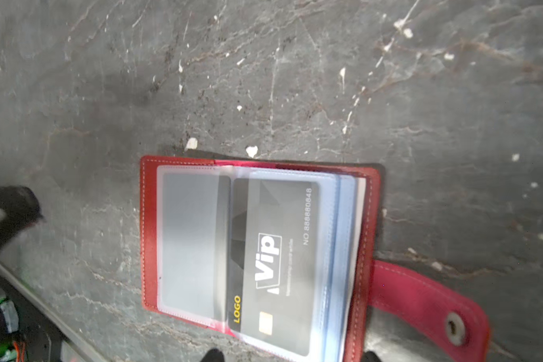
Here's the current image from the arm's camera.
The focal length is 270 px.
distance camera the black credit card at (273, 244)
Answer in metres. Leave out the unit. 0.149
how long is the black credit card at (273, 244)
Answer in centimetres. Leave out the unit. 8.7
